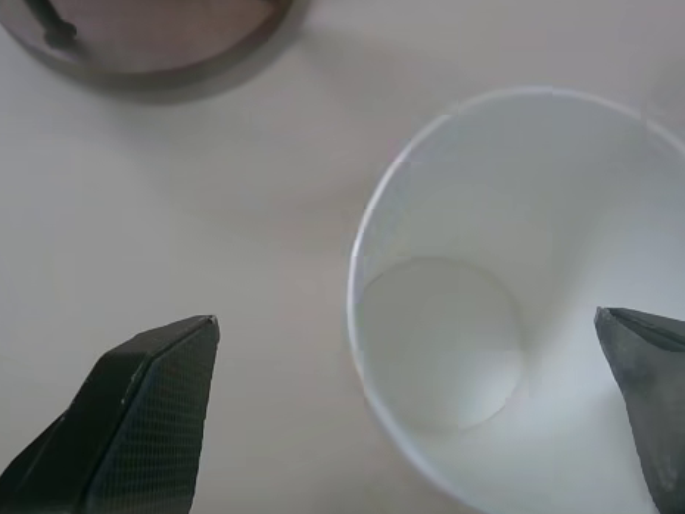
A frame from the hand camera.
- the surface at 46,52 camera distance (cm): 18.5
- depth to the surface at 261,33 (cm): 19.6
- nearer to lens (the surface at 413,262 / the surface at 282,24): surface at 413,262
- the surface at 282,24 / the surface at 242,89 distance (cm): 2.8
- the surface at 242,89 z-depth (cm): 19.5
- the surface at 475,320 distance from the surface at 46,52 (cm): 15.6
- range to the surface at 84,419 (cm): 6.4
